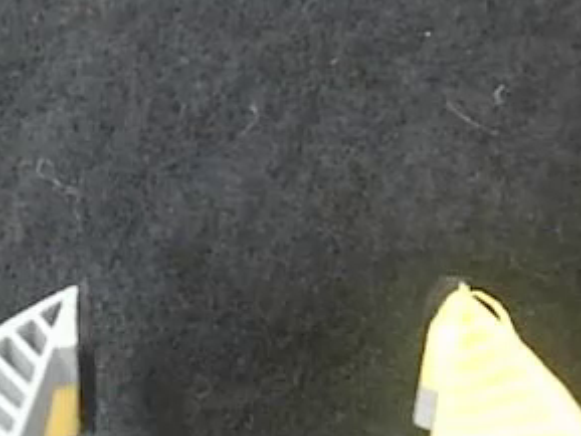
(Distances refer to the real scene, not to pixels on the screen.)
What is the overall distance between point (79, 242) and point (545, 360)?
7.2cm

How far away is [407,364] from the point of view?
14.1cm

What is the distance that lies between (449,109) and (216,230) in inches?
1.56

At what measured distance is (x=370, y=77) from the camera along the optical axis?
0.141m

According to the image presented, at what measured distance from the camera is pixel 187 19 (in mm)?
140

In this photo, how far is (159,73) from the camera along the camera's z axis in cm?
14.0

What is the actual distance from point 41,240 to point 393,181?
5.5 centimetres

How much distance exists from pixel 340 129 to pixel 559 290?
40 millimetres

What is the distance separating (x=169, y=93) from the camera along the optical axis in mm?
140

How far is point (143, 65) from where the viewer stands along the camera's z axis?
14.0 cm

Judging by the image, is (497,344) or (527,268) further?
(527,268)

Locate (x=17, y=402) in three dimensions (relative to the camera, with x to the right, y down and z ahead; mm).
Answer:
(-32, 22, 103)

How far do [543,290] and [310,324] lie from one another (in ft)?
0.113

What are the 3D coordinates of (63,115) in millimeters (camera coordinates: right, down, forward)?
(-35, -16, 139)

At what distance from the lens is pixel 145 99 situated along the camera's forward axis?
0.458 ft

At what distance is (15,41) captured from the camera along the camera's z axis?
138 mm

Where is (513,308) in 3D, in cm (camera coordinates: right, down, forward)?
(3.3, 1.3, 14.2)

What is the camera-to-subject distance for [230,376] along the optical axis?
0.461ft

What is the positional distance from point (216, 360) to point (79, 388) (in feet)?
0.101
